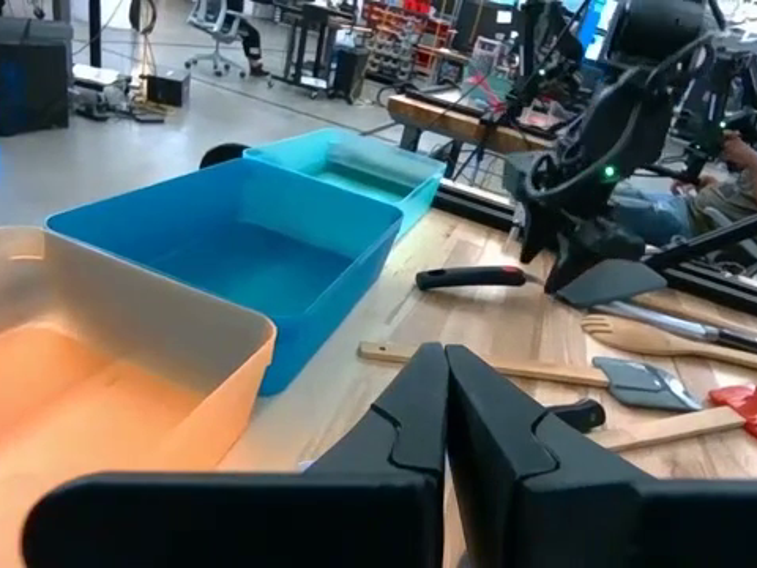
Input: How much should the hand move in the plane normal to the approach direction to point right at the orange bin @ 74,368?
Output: left by 20.6 centimeters, then down by 9.5 centimeters
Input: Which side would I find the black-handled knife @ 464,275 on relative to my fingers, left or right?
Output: right
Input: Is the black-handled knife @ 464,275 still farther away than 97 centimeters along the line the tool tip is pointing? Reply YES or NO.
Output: NO
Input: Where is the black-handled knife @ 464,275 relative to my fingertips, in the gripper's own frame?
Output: right by 5.7 centimeters, then down by 10.9 centimeters, then forward by 39.8 centimeters
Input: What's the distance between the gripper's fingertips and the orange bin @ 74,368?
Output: 28.7 centimeters
